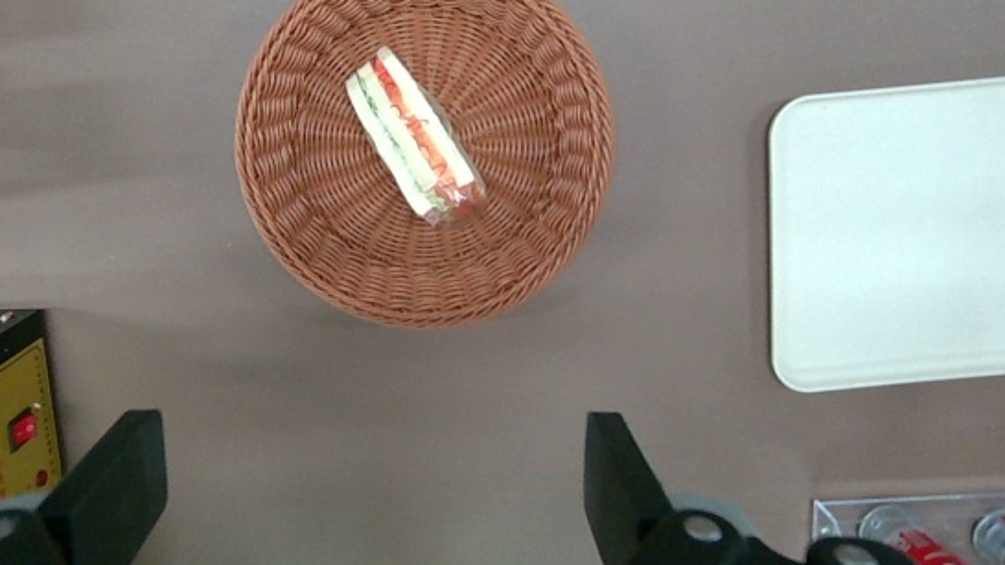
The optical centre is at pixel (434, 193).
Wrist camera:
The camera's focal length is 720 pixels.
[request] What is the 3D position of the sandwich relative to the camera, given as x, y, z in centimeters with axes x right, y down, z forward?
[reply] (-1.5, -4.0, 50.8)
